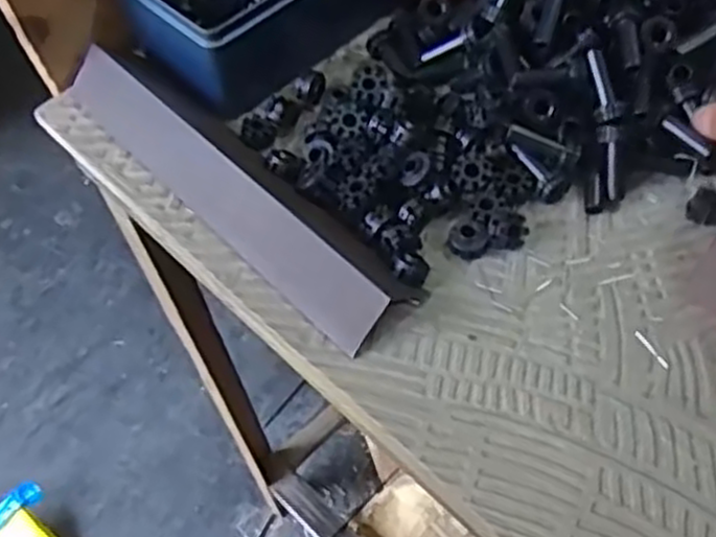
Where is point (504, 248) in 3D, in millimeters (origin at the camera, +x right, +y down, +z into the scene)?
(72, -10, 386)

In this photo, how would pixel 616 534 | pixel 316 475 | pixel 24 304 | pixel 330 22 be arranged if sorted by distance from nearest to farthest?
pixel 616 534
pixel 330 22
pixel 316 475
pixel 24 304

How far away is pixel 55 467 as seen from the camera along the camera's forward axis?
48.07 inches

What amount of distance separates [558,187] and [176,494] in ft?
3.093

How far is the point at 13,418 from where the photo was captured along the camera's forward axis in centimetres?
128.7

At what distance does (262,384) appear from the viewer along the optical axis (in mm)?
1246

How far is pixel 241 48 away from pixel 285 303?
0.147 m

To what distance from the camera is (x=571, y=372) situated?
0.353m

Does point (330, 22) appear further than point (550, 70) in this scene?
Yes

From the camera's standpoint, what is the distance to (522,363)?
1.171 ft

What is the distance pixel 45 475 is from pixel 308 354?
995mm

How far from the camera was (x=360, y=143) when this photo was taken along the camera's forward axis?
408mm

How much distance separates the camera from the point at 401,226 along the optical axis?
1.250 ft

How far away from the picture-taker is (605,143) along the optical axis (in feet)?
1.304

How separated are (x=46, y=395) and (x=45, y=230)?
36.0 cm

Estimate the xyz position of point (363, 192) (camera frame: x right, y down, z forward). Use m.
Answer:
(0.003, -0.037, 0.388)

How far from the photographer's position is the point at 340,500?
45.50 inches

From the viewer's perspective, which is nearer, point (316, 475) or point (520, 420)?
point (520, 420)

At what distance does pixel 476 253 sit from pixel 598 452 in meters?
0.111

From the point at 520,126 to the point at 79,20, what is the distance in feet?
0.843

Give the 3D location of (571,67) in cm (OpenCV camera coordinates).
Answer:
(11.1, -10.5, 40.5)

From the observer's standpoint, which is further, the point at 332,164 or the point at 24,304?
the point at 24,304

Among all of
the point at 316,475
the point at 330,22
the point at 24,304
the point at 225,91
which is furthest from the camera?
the point at 24,304
